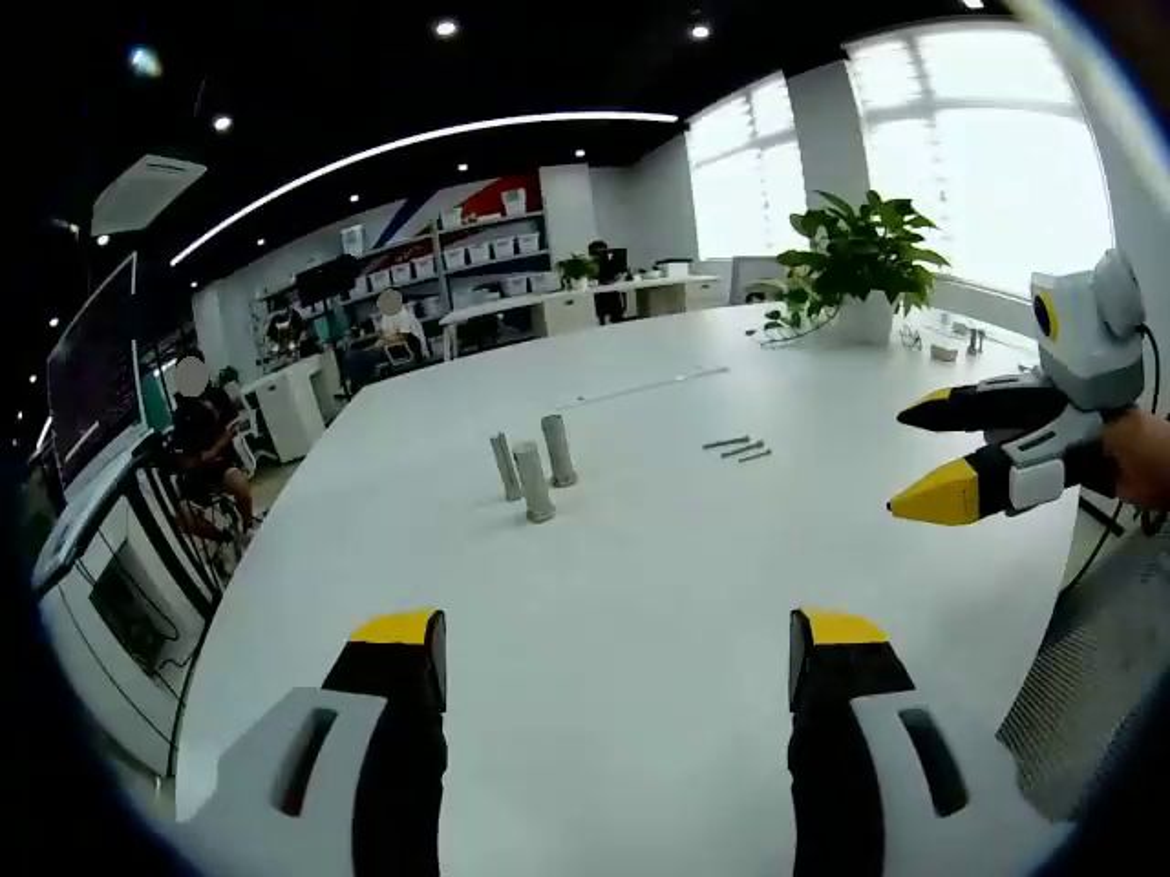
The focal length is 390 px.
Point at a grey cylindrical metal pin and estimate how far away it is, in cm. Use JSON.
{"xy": [551, 424], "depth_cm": 33.3}
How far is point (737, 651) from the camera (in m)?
0.180
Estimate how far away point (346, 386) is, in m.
3.142
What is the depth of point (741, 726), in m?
0.139
